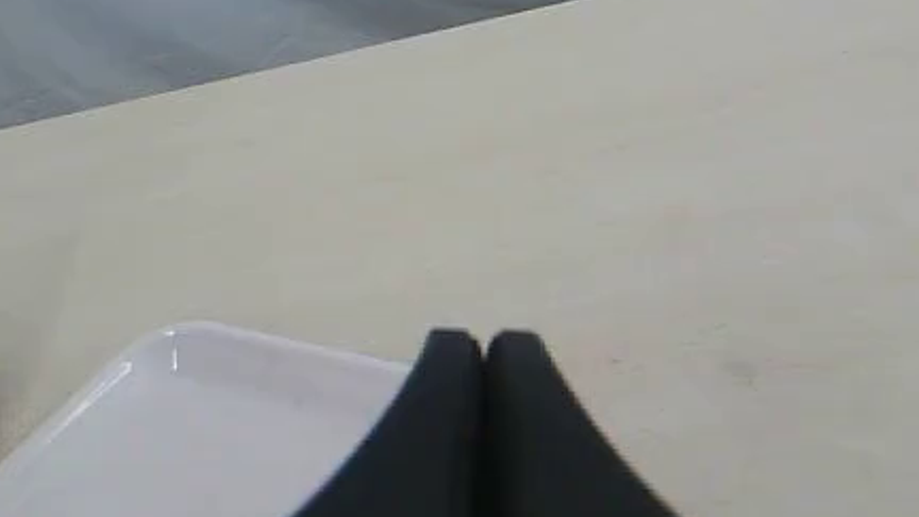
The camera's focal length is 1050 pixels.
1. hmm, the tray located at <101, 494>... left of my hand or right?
Left
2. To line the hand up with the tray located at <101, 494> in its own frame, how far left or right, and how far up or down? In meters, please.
Left by 0.129 m / down by 0.182 m
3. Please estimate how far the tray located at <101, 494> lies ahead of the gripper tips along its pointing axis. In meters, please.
0.219 m
